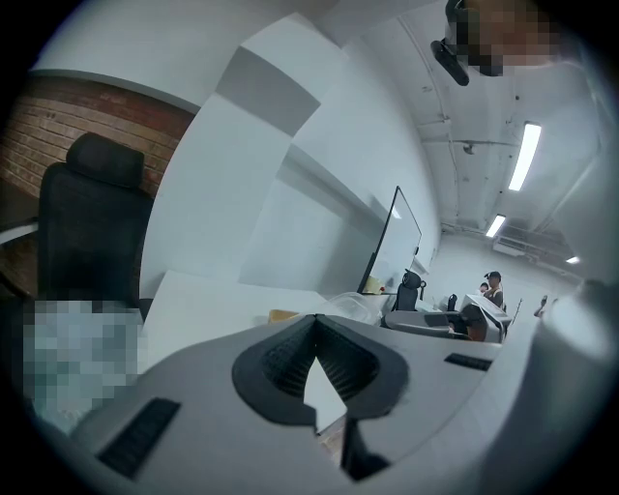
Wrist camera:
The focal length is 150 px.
Which is closer to the camera if you compare pixel (x=423, y=316) and pixel (x=239, y=319)?
A) pixel (x=239, y=319)
B) pixel (x=423, y=316)
Answer: B) pixel (x=423, y=316)
Compute the depth of pixel (x=371, y=347) in camera coordinates.
A) 2.4 cm
B) 1.5 cm
C) 6.2 cm
D) 3.8 cm
Answer: C) 6.2 cm
Work out how far pixel (x=239, y=322) is from the camera's viewpoint.
A) 9.3 cm
B) 36.8 cm
C) 4.7 cm
D) 18.5 cm
Answer: B) 36.8 cm
Distance of pixel (x=239, y=322) relative to pixel (x=371, y=347)?
A) 74.9 cm
B) 42.2 cm
Answer: B) 42.2 cm
Is pixel (x=217, y=276) at a shallower depth than pixel (x=216, y=168)?
A) Yes
B) No
Answer: B) No
How much distance separates the camera from pixel (x=401, y=216)?
A) 403.2 cm
B) 110.8 cm
C) 211.4 cm
Answer: B) 110.8 cm
Pixel (x=216, y=168) and pixel (x=239, y=319): distance?
A) 25.6 cm
B) 52.8 cm
Answer: B) 52.8 cm
